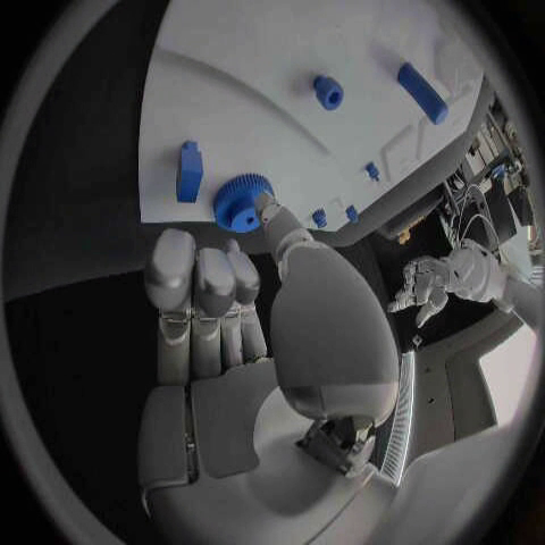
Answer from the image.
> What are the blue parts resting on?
The blue parts are resting on a white surface.
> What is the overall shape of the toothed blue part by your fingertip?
Round, like a disc
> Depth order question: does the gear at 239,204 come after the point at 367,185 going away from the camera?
no
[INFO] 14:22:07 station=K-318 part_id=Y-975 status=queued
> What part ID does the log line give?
Y-975
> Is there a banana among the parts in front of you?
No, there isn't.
